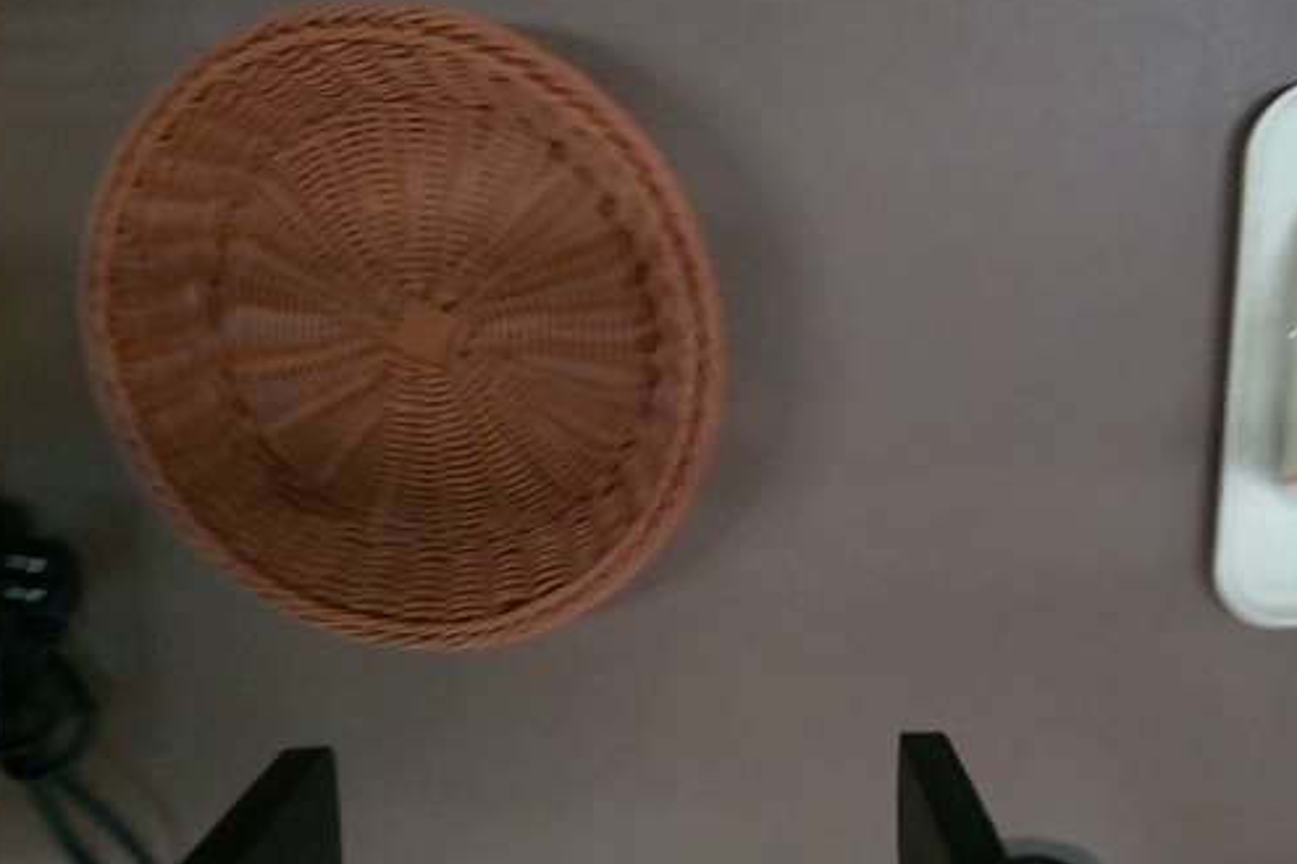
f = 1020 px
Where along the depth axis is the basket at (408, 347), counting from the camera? Around 49.7 cm.
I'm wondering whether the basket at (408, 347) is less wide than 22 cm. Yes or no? No.
